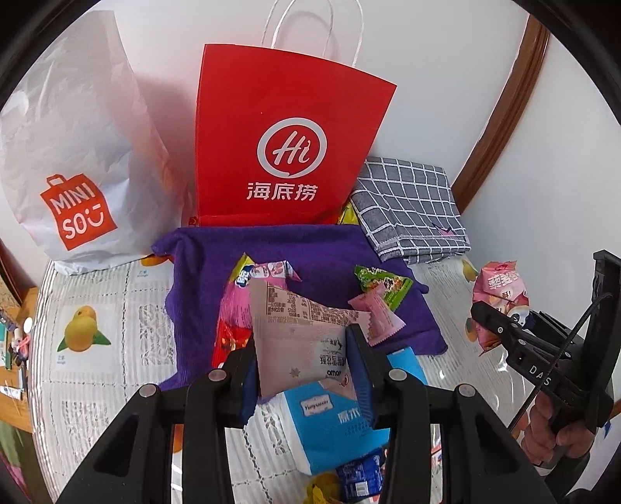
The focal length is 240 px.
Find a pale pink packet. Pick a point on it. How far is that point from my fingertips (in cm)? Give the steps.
Where the fingertips would meet: at (305, 331), depth ≈ 13.1 cm
Pale pink packet: at (384, 322), depth ≈ 28.9 cm
Forward = object depth - fingertip depth = 28.9 - 13.1 = 15.8 cm
Right of the fingertips ≈ 10.1 cm
Down from the fingertips ≈ 3.4 cm
Total distance = √(forward² + right² + down²) = √(15.8² + 10.1² + 3.4²) = 19.1 cm
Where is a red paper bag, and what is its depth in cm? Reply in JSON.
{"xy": [287, 126], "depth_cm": 22.8}
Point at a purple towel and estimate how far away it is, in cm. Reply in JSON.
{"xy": [324, 254], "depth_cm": 36.8}
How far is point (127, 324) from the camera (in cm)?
22.1
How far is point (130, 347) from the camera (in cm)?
20.6
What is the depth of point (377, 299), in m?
0.296
